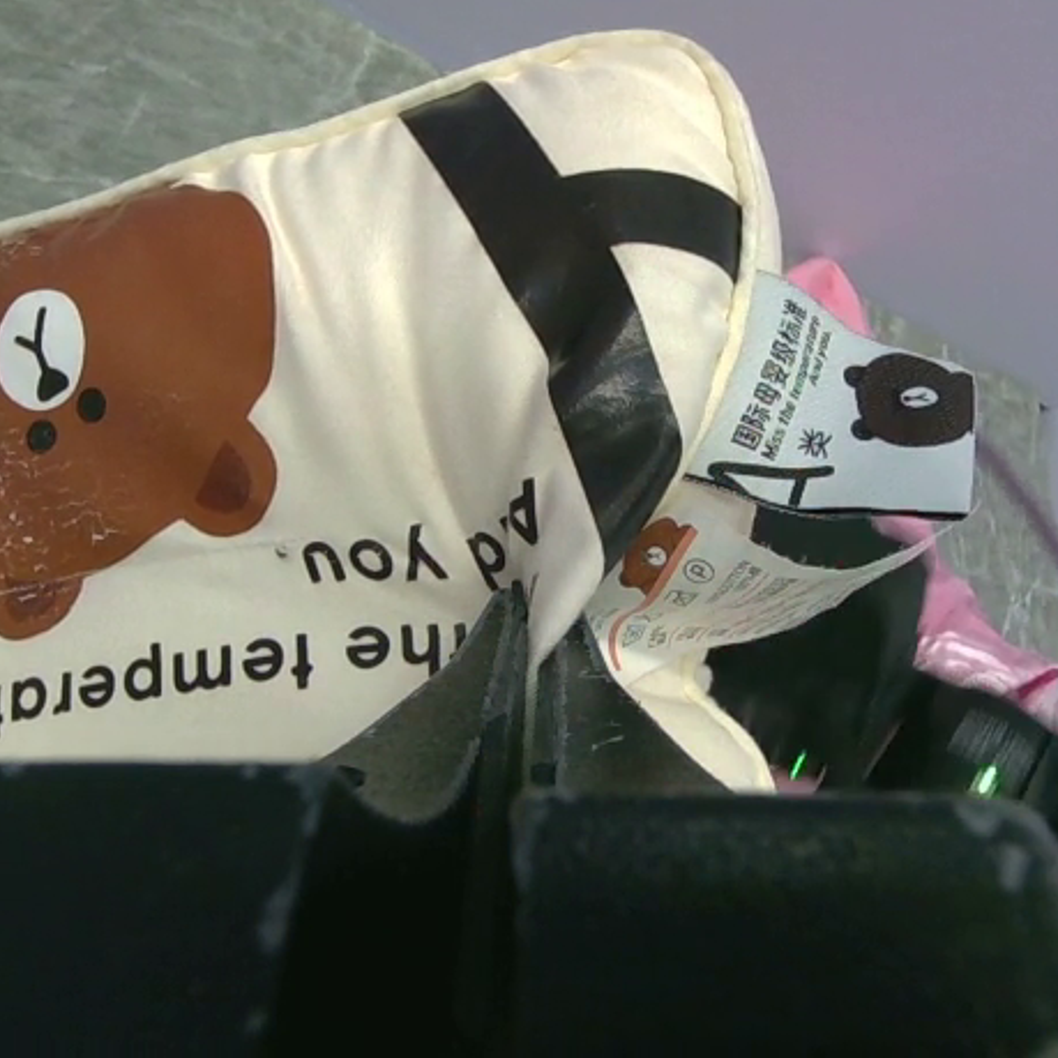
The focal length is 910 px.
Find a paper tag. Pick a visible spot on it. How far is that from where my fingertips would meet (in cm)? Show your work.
Where the fingertips would meet: pixel (546, 618), depth ≈ 14.9 cm
Paper tag: pixel (844, 413), depth ≈ 14.9 cm
Ahead = object depth - fingertip depth = 14.9 - 14.9 = 0.0 cm
Right of the fingertips ≈ 4.9 cm
Down from the fingertips ≈ -3.4 cm
Total distance = sqrt(ahead^2 + right^2 + down^2) = sqrt(0.0^2 + 4.9^2 + (-3.4)^2) = 6.0 cm
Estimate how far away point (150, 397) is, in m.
0.163
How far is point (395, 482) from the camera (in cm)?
15.0
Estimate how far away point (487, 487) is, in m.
0.143
